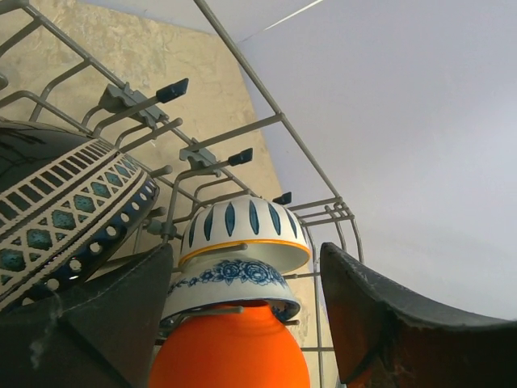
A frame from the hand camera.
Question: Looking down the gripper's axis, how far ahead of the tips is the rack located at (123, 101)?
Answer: about 3.9 in

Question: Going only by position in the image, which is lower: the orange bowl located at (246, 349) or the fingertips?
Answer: the orange bowl located at (246, 349)

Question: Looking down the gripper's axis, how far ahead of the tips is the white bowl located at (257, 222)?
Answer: about 2.3 in

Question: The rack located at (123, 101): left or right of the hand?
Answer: left

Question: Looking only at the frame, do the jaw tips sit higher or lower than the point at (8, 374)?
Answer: higher

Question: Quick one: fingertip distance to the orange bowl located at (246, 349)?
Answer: about 3.1 in

